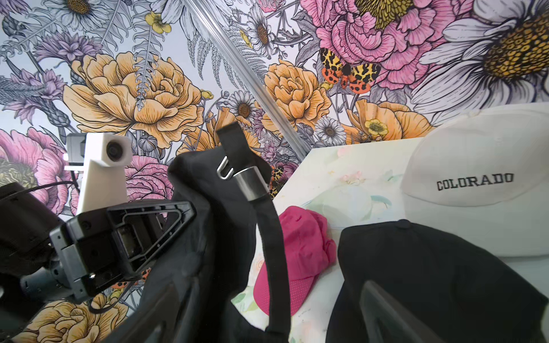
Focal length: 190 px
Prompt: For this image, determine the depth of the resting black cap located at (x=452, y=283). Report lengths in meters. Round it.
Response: 0.19 metres

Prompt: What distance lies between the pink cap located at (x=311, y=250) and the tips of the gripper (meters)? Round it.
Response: 0.32 metres

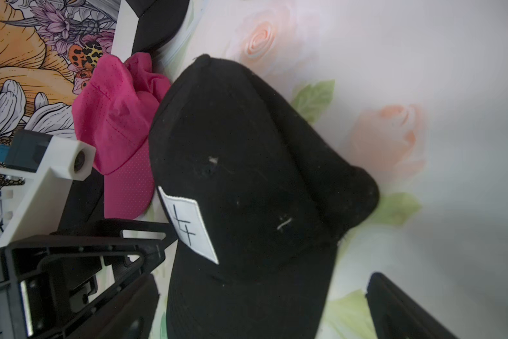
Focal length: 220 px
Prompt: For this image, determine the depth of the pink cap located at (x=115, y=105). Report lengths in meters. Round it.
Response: 0.27 metres

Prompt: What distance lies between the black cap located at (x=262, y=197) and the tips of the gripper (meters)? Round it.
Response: 0.04 metres

